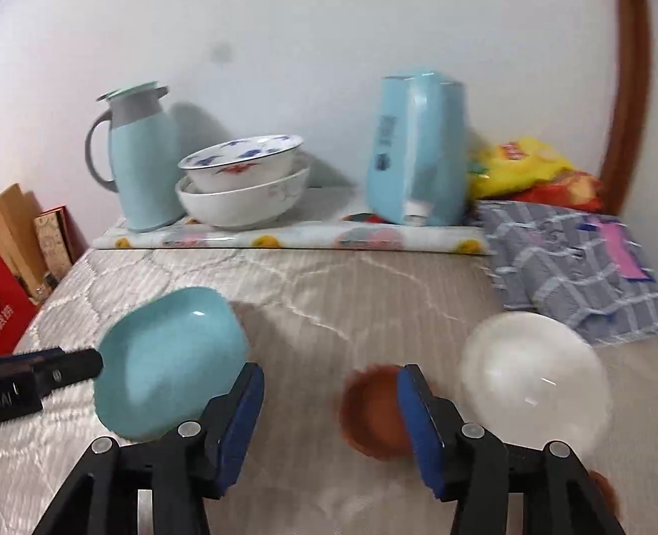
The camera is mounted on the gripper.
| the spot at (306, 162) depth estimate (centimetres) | 43 |
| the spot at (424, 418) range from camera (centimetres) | 8 |
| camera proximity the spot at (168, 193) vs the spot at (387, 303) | spot at (387, 303) |
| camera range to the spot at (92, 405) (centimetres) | 21 |
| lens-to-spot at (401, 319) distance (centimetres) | 29 |
